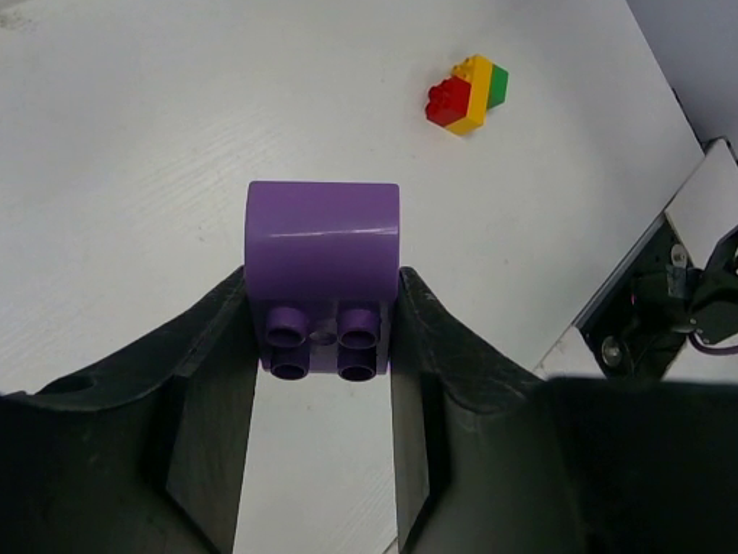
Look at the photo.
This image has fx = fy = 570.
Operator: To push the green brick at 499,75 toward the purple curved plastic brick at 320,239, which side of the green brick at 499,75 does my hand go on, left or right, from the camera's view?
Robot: right
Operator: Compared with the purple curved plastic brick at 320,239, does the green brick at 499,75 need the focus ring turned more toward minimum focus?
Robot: no
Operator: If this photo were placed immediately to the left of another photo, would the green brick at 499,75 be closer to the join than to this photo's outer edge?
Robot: yes
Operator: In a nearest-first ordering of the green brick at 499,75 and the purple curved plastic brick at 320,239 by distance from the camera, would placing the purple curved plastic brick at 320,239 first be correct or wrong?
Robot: correct
